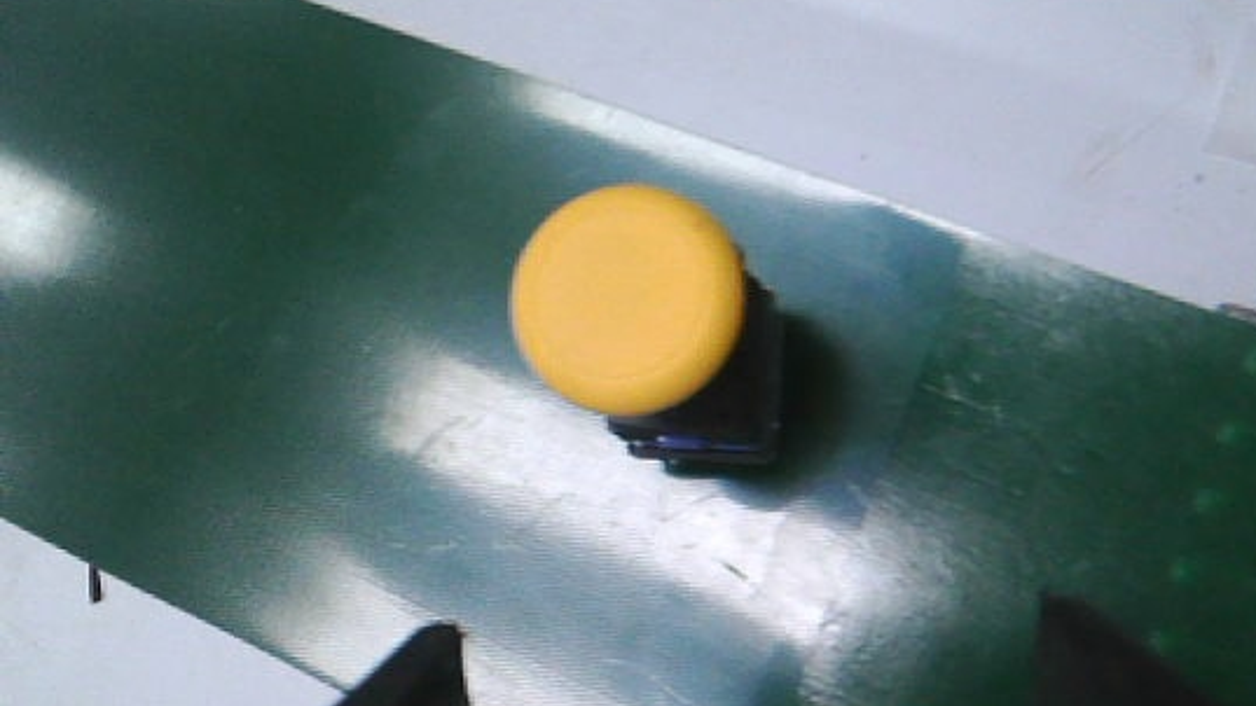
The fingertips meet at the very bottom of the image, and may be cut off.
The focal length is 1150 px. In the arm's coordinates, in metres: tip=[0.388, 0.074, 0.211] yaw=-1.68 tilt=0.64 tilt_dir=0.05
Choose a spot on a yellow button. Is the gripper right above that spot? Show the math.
Yellow button: at (625, 295)
Spot straight below the gripper: (840, 701)
Error right in the image ≈ -0.024 m
Error up in the image ≈ 0.057 m
Image right, in the arm's axes = (cos(yaw), sin(yaw)) = (cos(-1.68), sin(-1.68)) = (-0.109, -0.994)
Image up, in the arm's axes = (-sin(yaw), cos(yaw)) = (0.994, -0.109)
Move = error right × image right + error up × image up = -0.024 × (-0.109, -0.994) + 0.057 × (0.994, -0.109) = (0.059, 0.018) m
Target = tip + move = (0.388, 0.074) + (0.059, 0.018) = (0.447, 0.092) m
Distance to move = √(0.059² + 0.018²) = 0.062 m
Lined up (within 0.02 m)? 0.062 ≥ 0.02, so no
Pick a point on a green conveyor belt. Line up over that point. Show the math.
Green conveyor belt: at (272, 412)
Spot straight below the gripper: (840, 701)
Error right in the image ≈ -0.131 m
Error up in the image ≈ 0.068 m
Image right, in the arm's axes = (cos(yaw), sin(yaw)) = (cos(-1.68), sin(-1.68)) = (-0.109, -0.994)
Image up, in the arm's axes = (-sin(yaw), cos(yaw)) = (0.994, -0.109)
Move = error right × image right + error up × image up = -0.131 × (-0.109, -0.994) + 0.068 × (0.994, -0.109) = (0.082, 0.123) m
Target = tip + move = (0.388, 0.074) + (0.082, 0.123) = (0.470, 0.197) m
Distance to move = √(0.082² + 0.123²) = 0.148 m
Lined up already (within 0.02 m)? 0.148 ≥ 0.02, so no
